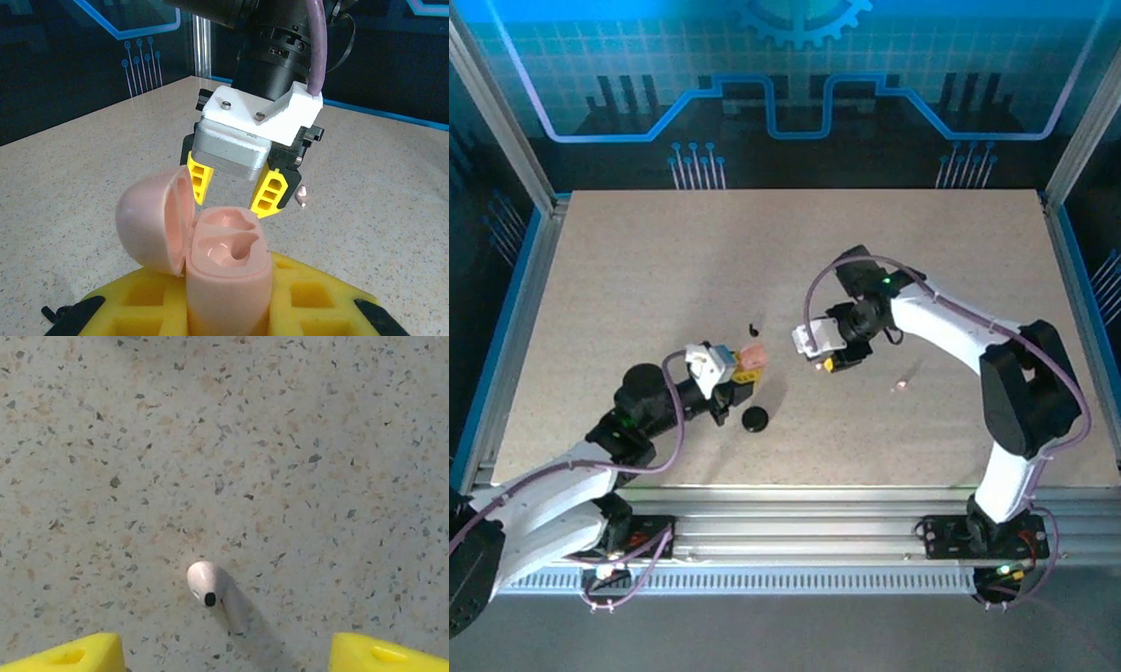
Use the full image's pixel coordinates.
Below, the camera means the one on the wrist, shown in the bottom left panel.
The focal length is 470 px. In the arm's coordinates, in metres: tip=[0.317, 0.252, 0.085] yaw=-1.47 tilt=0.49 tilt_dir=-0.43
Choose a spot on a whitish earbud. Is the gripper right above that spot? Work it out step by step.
Whitish earbud: at (208, 585)
Going straight down, the gripper lands at: (169, 574)
Gap right in the picture ≈ 0.010 m
Gap up in the picture ≈ -0.001 m
Picture right, in the arm's axes = (cos(yaw), sin(yaw)) = (cos(-1.47), sin(-1.47)) = (0.101, -0.995)
Picture up, in the arm's axes = (-sin(yaw), cos(yaw)) = (0.995, 0.101)
Move = gap right × picture right + gap up × picture up = 0.010 × (0.101, -0.995) + (-0.001) × (0.995, 0.101) = (0.000, -0.010) m
New position = tip + move = (0.317, 0.252) + (0.000, -0.010) = (0.317, 0.242) m
Length of the move = √(0.000² + (-0.010)²) = 0.010 m
Lined up (within 0.02 m)? 0.010 < 0.02, so yes
